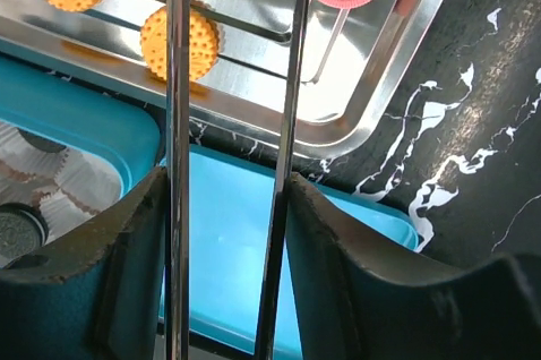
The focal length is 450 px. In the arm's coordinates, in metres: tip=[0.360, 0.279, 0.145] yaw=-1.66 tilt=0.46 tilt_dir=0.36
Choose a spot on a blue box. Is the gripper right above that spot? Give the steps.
Blue box: at (13, 86)
Where the gripper would land: (276, 58)
Gap right in the picture ≈ -0.164 m
Gap up in the picture ≈ -0.018 m
Picture right, in the arm's axes = (cos(yaw), sin(yaw)) = (cos(-1.66), sin(-1.66)) = (-0.089, -0.996)
Picture up, in the arm's axes = (-sin(yaw), cos(yaw)) = (0.996, -0.089)
Move = gap right * picture right + gap up * picture up = -0.164 * (-0.089, -0.996) + (-0.018) * (0.996, -0.089) = (-0.003, 0.165) m
Target = tip + move = (0.360, 0.279) + (-0.003, 0.165) = (0.357, 0.444) m
Distance to move = sqrt((-0.003)^2 + 0.165^2) = 0.165 m
Lined up (within 0.02 m)? 0.165 >= 0.02, so no
